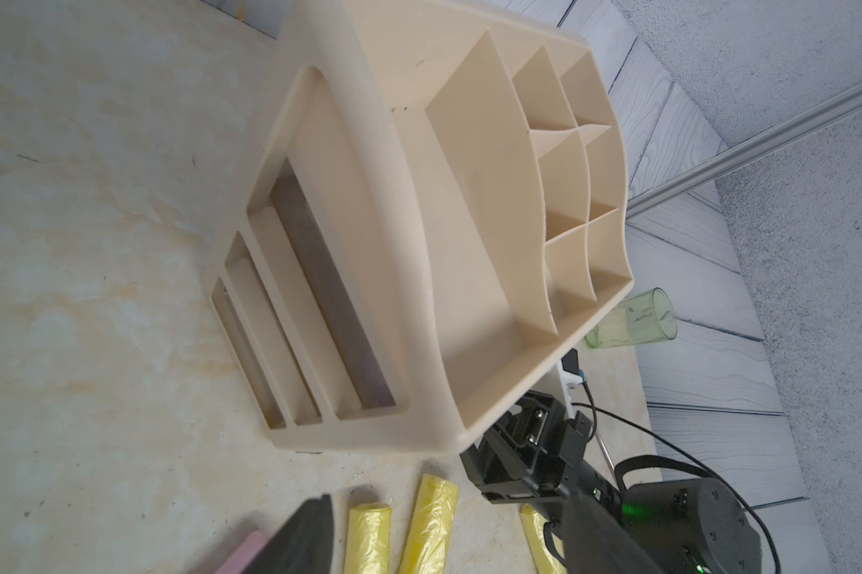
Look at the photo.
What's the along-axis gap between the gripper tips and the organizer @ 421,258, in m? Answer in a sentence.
The along-axis distance from the fingertips to the organizer @ 421,258 works out to 0.048 metres.

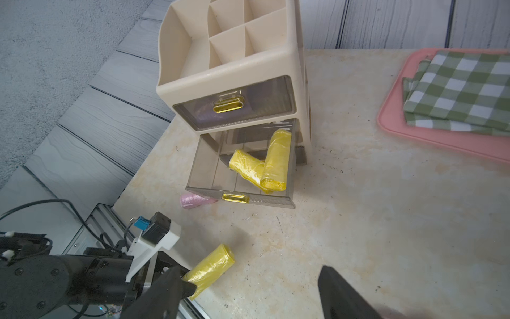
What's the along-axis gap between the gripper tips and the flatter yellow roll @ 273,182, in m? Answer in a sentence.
The along-axis distance from the fingertips to the flatter yellow roll @ 273,182 works out to 0.176 metres.

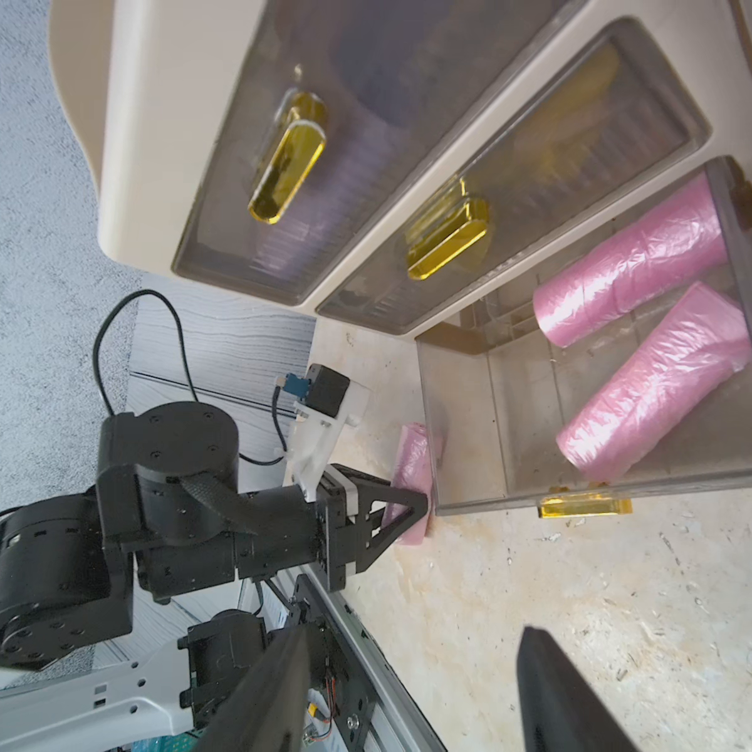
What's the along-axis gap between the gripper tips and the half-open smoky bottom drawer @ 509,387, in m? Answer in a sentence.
The along-axis distance from the fingertips to the half-open smoky bottom drawer @ 509,387 works out to 0.229 metres.

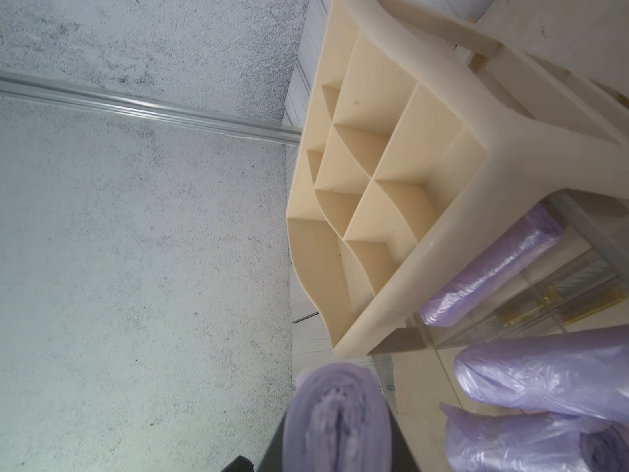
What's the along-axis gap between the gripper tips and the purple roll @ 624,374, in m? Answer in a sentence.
The along-axis distance from the fingertips to the purple roll @ 624,374 works out to 0.011 metres.

